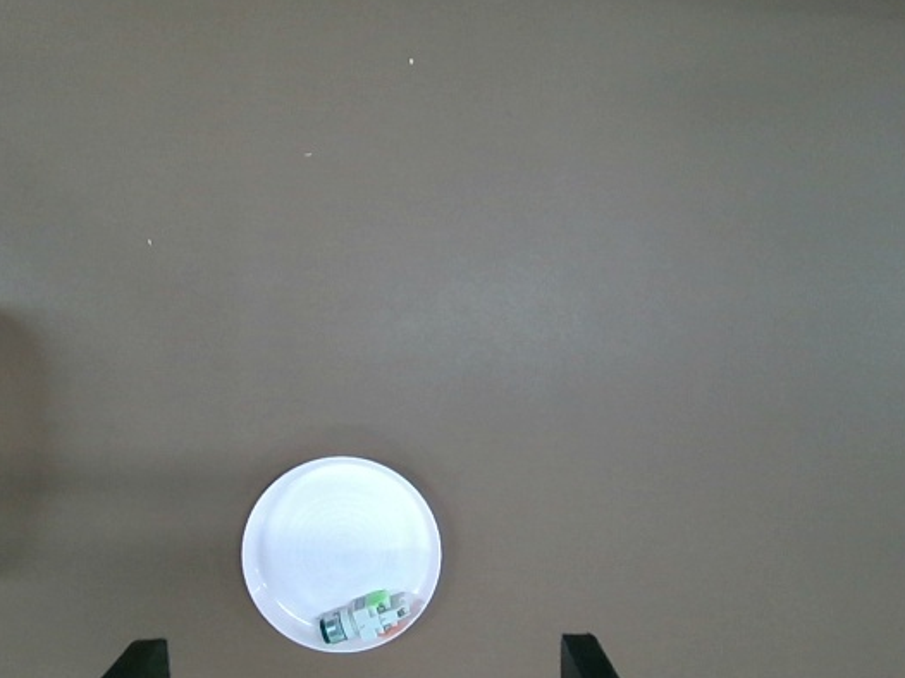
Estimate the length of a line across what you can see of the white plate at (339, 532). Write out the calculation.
Physical size ≈ 18.2 cm
Edge pixels: (243, 554), (439, 554)
Size in the image = 439 - 243 = 196 px
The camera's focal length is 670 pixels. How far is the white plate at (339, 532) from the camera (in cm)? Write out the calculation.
Distance from the camera = focal length * physical size / size in the image = 670 * 18.2 / 196 = 62.2 cm
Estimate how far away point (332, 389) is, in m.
0.63
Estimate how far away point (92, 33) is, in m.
0.60
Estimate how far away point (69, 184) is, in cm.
60.7
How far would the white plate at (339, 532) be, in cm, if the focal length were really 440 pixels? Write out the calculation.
Distance from the camera = focal length * physical size / size in the image = 440 * 18.2 / 196 = 40.9 cm
